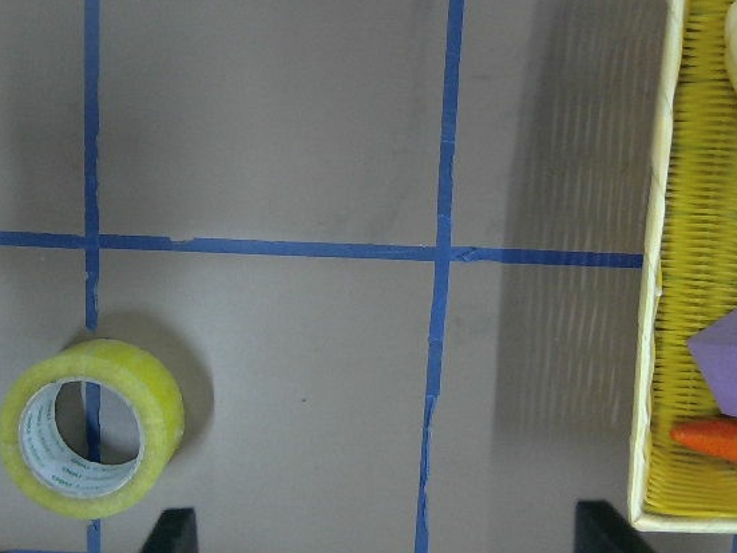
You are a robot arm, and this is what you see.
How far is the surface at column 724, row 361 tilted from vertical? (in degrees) around 13°
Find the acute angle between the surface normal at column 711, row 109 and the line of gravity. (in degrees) around 4°
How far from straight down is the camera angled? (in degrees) around 6°
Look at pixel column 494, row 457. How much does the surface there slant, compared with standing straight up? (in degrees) around 90°
